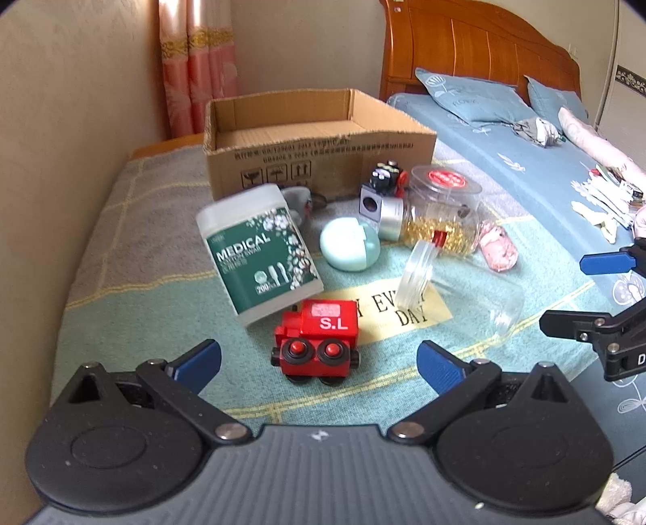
Question: The open cardboard box located at (319, 141) doesn't move. Which way, right or left, does the checked cloth located at (133, 259) need to travel in the image to reach it?
Answer: right

Question: Would the gripper, opening to 2 cm, be wide enough for the mint-green case located at (349, 243)? Return a boolean.
Answer: false

Question: Taking the cotton swab tub located at (258, 248) as the reference point, is the checked cloth located at (133, 259) to the right or to the left in the picture?
Answer: left

Question: which way does the red toy train located at (317, 341) move in the image to get to the open cardboard box located at (319, 141), up or down?
Answer: up

Question: Seen in the photo, is the checked cloth located at (133, 259) positioned left or right of the mint-green case located at (349, 243)?
Answer: left

